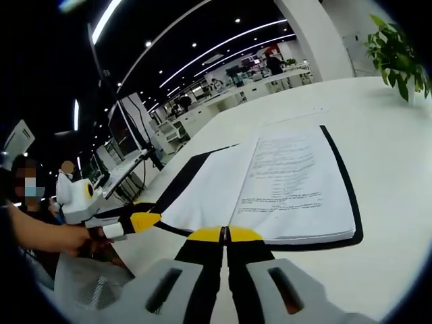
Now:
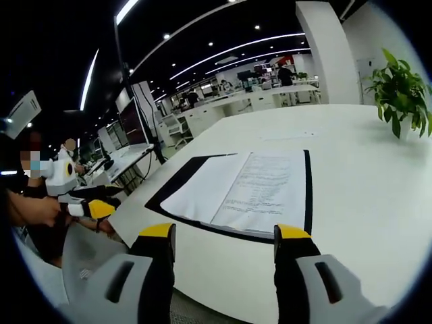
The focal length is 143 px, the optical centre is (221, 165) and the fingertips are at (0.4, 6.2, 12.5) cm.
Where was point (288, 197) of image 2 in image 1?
[321, 182]
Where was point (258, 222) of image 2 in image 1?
[293, 223]
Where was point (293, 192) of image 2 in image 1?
[325, 173]
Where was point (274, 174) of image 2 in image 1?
[294, 157]
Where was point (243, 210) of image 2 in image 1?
[267, 210]
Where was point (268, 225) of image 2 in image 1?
[309, 225]
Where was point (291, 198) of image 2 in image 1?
[325, 182]
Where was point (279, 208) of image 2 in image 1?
[315, 198]
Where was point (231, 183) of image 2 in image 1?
[243, 177]
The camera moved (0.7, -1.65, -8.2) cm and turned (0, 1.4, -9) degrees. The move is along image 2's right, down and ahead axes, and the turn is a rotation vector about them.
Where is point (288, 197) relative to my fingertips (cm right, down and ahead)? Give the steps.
Match in image 1: (321, 182)
Lens distortion: too large to triangulate
Depth ~ 26.3 cm
Right of the camera ~ 13.5 cm
Down from the camera ~ 6.6 cm
Offset = (right, down, depth) - fingertips = (13.5, 6.6, 26.3) - (0.4, 6.2, 12.5) = (13.1, 0.4, 13.8) cm
Between the fingers? no
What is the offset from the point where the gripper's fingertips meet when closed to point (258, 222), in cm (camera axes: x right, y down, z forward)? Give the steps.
Match in image 1: (293, 223)
Lens distortion: too large to triangulate
Depth ~ 24.0 cm
Right of the camera ~ 6.8 cm
Down from the camera ~ 10.3 cm
Offset = (right, down, depth) - fingertips = (6.8, 10.3, 24.0) - (0.4, 6.2, 12.5) = (6.4, 4.1, 11.5) cm
Between the fingers? no
